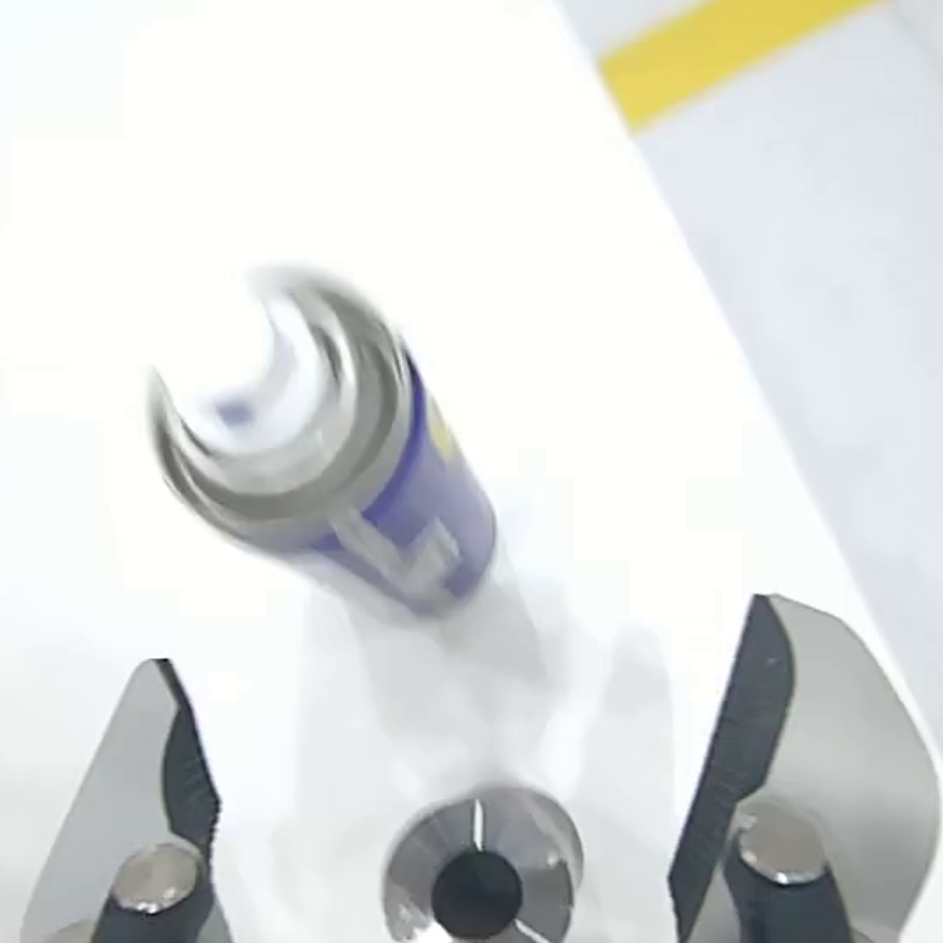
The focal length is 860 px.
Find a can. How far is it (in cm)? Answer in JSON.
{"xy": [350, 467], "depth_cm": 13.3}
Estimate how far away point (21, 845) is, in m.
0.231
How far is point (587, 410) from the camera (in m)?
0.221
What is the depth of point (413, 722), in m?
0.219
